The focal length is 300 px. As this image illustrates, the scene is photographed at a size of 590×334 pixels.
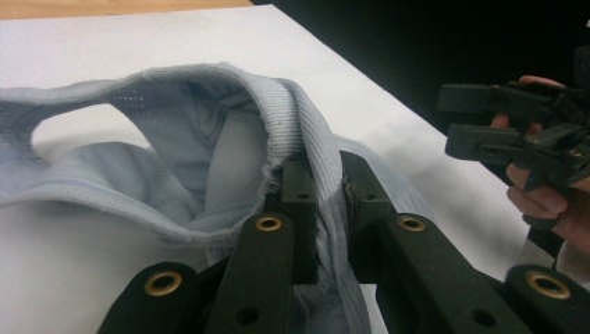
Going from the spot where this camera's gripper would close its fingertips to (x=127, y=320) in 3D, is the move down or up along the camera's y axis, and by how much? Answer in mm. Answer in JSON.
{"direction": "down", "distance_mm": 18}

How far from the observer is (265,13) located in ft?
1.598

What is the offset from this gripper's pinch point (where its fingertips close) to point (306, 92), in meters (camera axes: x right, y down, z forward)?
(0.005, -0.101, 0.264)

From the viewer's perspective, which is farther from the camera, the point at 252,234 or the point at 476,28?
the point at 476,28

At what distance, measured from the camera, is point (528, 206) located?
0.262 m

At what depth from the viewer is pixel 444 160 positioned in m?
0.378

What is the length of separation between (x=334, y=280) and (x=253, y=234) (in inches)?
1.23

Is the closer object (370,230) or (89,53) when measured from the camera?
(370,230)

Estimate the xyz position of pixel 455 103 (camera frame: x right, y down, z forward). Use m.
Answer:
(0.154, -0.062, 0.288)

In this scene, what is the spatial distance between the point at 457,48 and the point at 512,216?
1.368ft

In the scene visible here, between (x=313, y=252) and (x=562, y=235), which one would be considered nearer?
(x=313, y=252)

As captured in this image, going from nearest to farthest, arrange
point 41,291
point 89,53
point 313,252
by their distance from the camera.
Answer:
point 313,252 < point 41,291 < point 89,53

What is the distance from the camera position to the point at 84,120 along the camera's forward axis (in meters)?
0.246

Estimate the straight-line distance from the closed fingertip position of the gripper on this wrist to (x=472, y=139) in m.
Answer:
0.149

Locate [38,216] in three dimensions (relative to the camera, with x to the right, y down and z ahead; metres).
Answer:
(-0.162, 0.031, 0.189)

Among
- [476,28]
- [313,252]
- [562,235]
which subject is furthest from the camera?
[476,28]

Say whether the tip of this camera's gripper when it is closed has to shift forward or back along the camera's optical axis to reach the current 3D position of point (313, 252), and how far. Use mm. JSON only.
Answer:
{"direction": "back", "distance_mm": 32}

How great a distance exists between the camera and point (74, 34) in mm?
310

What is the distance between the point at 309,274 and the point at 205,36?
382 mm

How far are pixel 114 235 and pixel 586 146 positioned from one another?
30.9 cm

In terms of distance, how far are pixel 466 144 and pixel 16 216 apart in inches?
11.66

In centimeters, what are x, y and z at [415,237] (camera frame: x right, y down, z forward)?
(2.7, 1.6, 6.8)

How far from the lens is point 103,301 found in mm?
171

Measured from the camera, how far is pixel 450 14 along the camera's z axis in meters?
0.592

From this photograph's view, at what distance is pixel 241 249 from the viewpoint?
64 millimetres

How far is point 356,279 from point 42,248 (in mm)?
193

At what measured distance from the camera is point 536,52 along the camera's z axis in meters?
0.556
